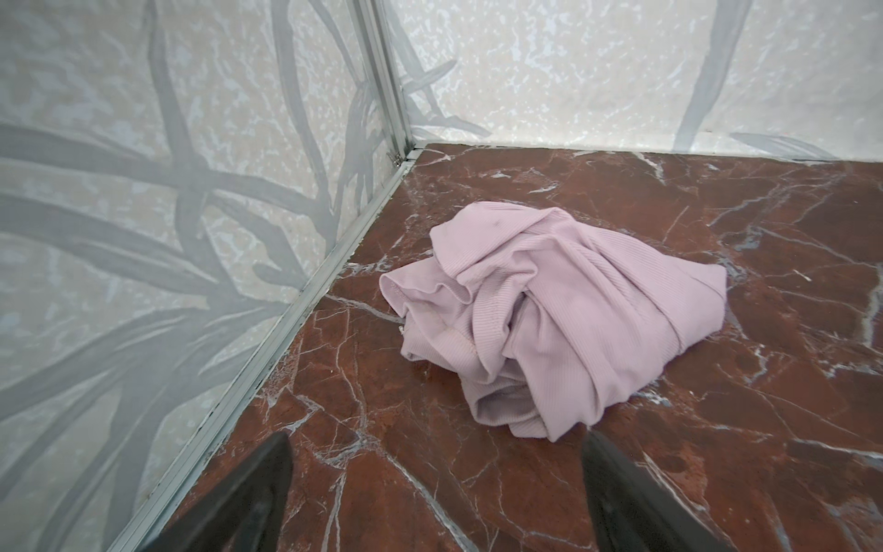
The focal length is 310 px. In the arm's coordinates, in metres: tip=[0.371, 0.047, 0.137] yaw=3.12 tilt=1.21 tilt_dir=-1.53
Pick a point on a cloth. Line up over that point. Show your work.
Cloth: pixel (550, 311)
Going straight down, the gripper lands at: (472, 516)
Error right in the image ≈ 0.063 m
Error up in the image ≈ 0.090 m
Image right, in the arm's axes = (cos(yaw), sin(yaw)) = (cos(3.12), sin(3.12)) = (-1.000, 0.022)
Image up, in the arm's axes = (-sin(yaw), cos(yaw)) = (-0.022, -1.000)
Move = error right · image right + error up · image up = 0.063 · (-1.000, 0.022) + 0.090 · (-0.022, -1.000) = (-0.065, -0.089) m
New position = tip + move = (0.371, 0.047) + (-0.065, -0.089) = (0.306, -0.042) m
Length of the move = √((-0.065)² + (-0.089)²) = 0.110 m
Lined up already (within 0.02 m)? 0.110 ≥ 0.02, so no
